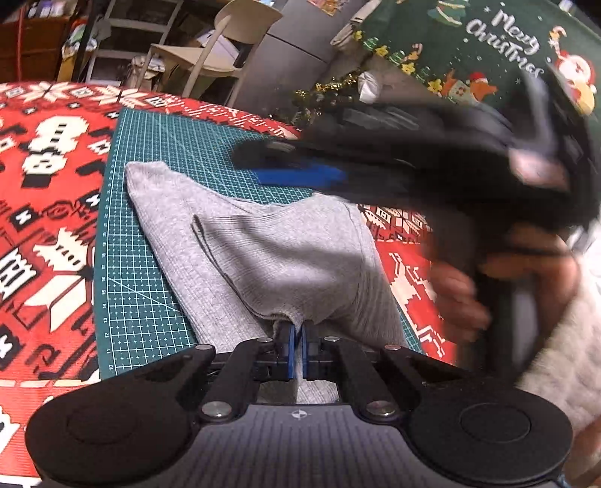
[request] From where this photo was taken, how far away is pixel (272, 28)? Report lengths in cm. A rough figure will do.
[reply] 113 cm
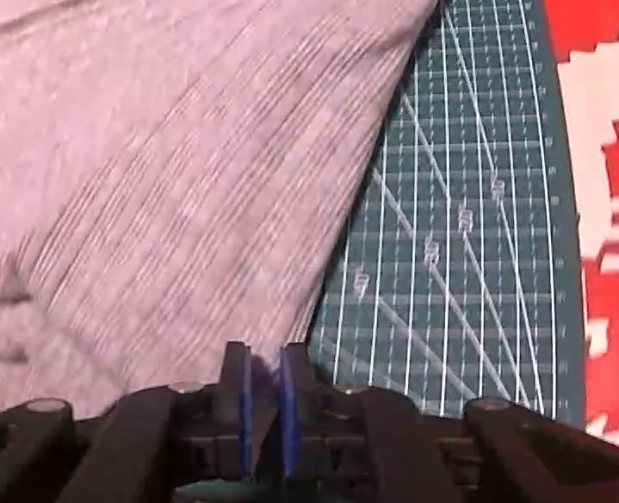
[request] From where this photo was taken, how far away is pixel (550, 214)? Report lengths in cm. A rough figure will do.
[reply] 18 cm
